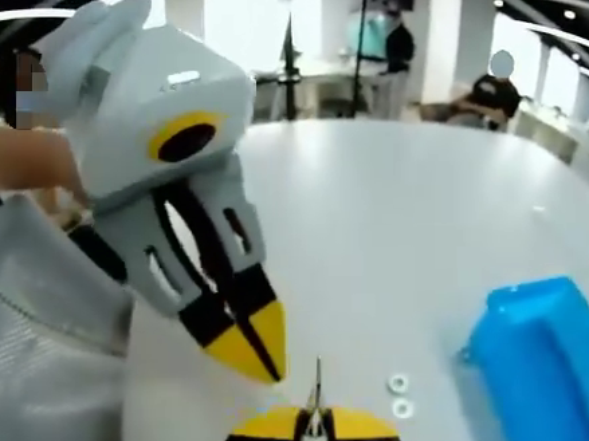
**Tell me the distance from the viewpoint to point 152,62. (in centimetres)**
Close to 7.9 cm.

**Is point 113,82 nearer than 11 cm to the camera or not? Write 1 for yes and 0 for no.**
1

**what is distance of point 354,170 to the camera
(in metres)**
It's roughly 0.445 m from the lens.

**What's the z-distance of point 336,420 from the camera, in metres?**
That's 0.081 m.

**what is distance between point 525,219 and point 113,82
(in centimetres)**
Roughly 50.0 cm in a straight line.

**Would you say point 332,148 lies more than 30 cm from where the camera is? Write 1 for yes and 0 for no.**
1

